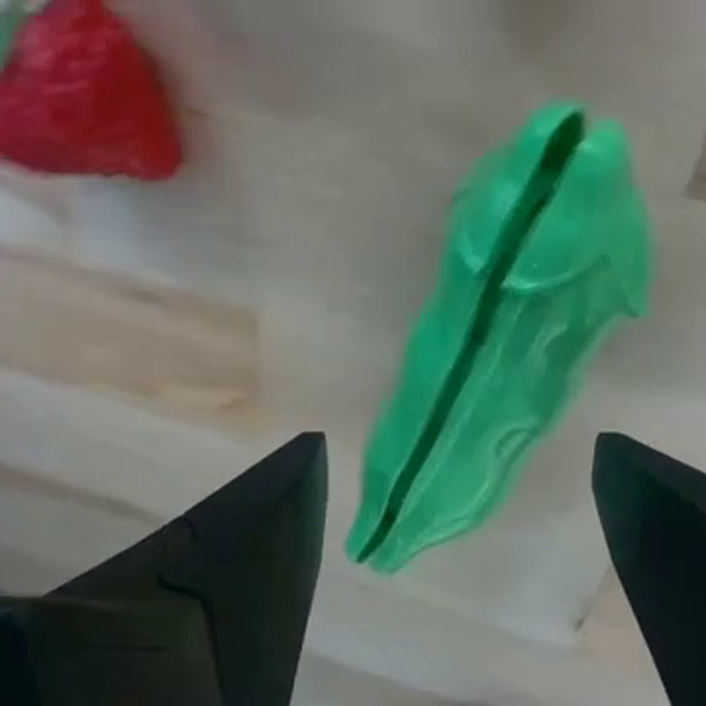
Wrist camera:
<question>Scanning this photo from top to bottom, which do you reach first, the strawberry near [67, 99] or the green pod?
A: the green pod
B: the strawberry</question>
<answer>B</answer>
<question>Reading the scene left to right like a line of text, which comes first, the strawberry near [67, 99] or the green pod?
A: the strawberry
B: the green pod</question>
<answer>A</answer>
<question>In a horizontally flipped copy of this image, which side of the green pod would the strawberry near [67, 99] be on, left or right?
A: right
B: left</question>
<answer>A</answer>
